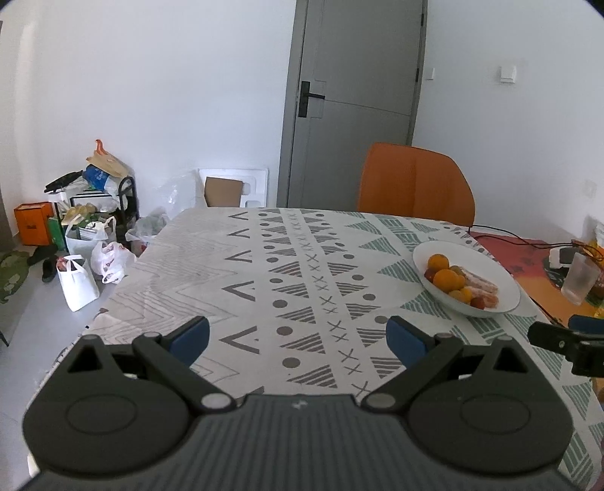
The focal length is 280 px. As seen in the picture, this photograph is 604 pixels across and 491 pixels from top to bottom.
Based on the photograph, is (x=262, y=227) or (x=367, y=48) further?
(x=367, y=48)

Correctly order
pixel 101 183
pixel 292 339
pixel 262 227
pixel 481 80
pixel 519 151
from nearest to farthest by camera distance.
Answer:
pixel 292 339
pixel 262 227
pixel 519 151
pixel 481 80
pixel 101 183

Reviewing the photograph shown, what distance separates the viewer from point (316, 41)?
1.377 meters

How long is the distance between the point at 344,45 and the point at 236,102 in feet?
2.565

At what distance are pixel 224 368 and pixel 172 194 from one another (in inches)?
61.74

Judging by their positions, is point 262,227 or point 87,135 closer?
point 262,227

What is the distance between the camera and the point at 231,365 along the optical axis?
263mm

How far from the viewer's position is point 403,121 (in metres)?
1.685

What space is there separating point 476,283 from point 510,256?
303 millimetres

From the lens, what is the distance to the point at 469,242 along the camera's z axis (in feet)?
1.878

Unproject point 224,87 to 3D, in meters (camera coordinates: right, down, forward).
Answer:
(-0.464, -1.019, 1.472)

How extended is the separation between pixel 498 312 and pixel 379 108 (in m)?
1.694

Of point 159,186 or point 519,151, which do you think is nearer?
point 519,151

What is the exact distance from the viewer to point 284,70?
1.464 meters

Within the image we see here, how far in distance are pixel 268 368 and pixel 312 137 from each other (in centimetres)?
166.3

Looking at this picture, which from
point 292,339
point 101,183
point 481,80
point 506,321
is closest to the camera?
point 292,339

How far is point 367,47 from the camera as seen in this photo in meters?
1.414

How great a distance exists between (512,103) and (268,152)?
1.439 meters

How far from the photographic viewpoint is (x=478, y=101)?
104.9 cm

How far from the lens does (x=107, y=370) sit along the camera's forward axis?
0.061m

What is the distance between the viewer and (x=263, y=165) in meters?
1.753

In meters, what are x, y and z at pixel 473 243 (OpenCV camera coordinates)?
(0.406, -0.021, 0.565)

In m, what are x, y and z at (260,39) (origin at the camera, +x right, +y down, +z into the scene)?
(-0.236, -1.296, 1.341)
